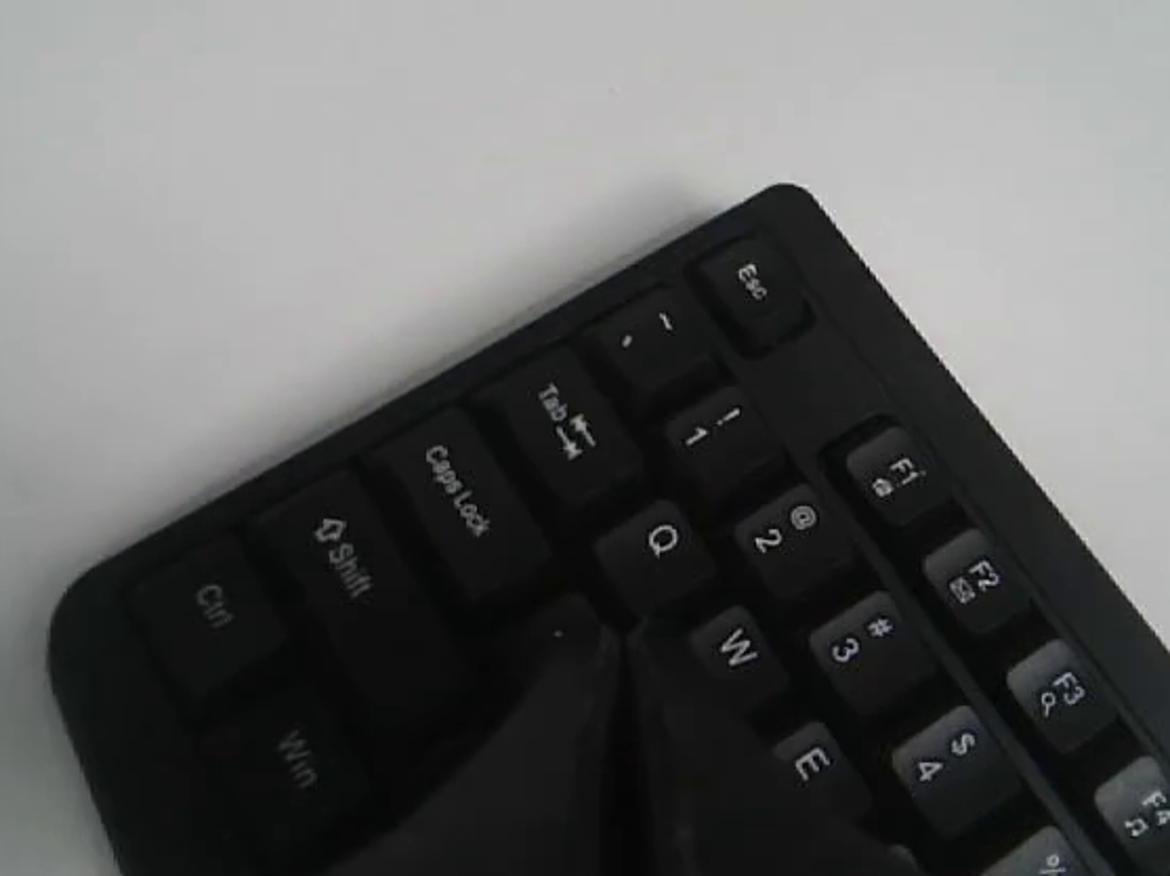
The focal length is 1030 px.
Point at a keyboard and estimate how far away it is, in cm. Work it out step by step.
Location: (723, 446)
Edges: (102, 563), (1128, 603)
Apparent size = √((1128 - 102)² + (603 - 563)²) = 1027 px
Physical size ≈ 15.2 cm
Depth = focal length × physical size / apparent size = 1030 × 15.2 / 1027 = 15.2 cm
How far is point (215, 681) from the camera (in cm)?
14.6
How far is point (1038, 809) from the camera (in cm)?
14.4
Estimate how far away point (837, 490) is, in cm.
15.8
